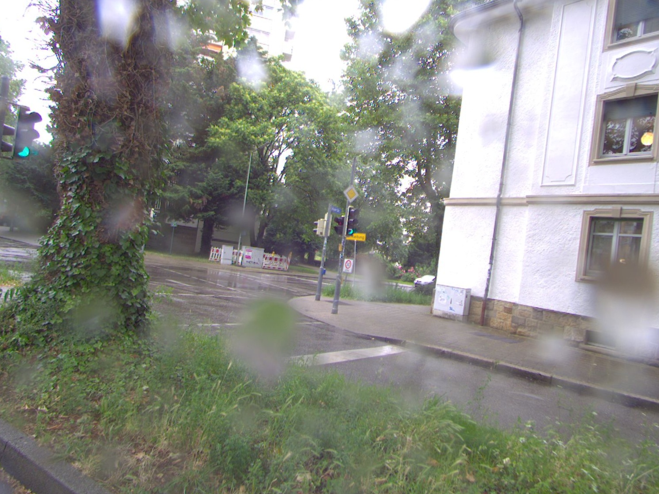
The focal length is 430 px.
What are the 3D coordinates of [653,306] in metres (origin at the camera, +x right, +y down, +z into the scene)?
(7.62, 1.35, 9.97)

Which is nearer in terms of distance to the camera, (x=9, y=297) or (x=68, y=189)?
(x=9, y=297)

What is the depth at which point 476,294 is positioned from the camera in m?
13.7

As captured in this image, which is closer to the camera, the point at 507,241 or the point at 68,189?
the point at 507,241

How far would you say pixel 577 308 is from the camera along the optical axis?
1120cm

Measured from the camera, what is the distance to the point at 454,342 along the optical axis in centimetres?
986

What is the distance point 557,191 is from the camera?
11891 millimetres

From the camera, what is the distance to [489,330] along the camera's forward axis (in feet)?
41.5

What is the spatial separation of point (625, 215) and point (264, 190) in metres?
28.1

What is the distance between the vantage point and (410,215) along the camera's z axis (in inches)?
861

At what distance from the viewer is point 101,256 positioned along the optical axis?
4.25m

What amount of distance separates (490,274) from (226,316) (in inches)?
319

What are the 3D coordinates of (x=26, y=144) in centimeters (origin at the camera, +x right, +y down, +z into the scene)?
(-486, -158, 714)

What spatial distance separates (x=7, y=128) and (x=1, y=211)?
127 cm

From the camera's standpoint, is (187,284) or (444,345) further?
(187,284)

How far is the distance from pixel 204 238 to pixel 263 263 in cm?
701

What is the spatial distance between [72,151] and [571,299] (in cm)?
3253

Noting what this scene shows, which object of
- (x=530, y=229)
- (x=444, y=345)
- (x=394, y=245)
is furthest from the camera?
(x=394, y=245)

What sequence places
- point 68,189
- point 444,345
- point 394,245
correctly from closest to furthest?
point 444,345
point 68,189
point 394,245

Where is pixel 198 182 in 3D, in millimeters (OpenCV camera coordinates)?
(-10409, -4906, 35173)

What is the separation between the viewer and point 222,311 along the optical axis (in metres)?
10.5

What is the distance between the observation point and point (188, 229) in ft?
160

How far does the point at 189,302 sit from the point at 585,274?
1026 cm
